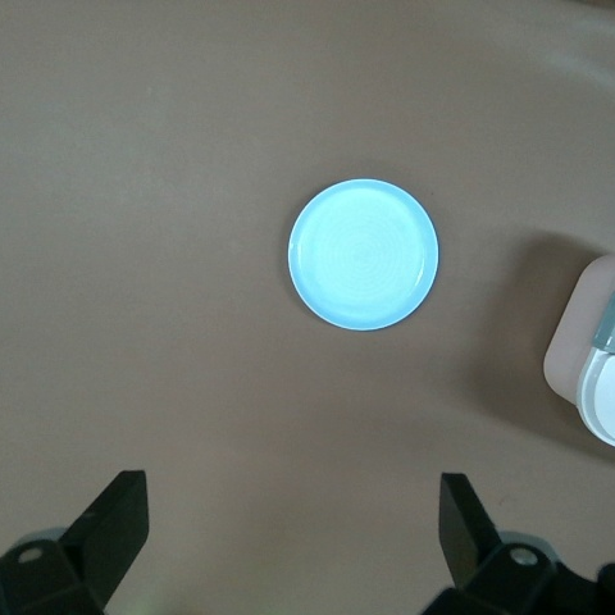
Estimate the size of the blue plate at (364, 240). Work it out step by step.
Physical size: about 18.6 cm
Edges: (363, 180), (363, 329)
Size in pixels = 329 - 180 = 149 px
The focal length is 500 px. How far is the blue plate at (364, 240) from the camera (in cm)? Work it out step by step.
Depth = focal length * physical size / size in pixels = 500 * 18.6 / 149 = 62.4 cm
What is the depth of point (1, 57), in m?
0.589
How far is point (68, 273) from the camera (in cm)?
61.9
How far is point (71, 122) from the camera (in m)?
0.600
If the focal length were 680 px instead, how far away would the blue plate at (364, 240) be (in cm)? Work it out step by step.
Depth = focal length * physical size / size in pixels = 680 * 18.6 / 149 = 84.9 cm
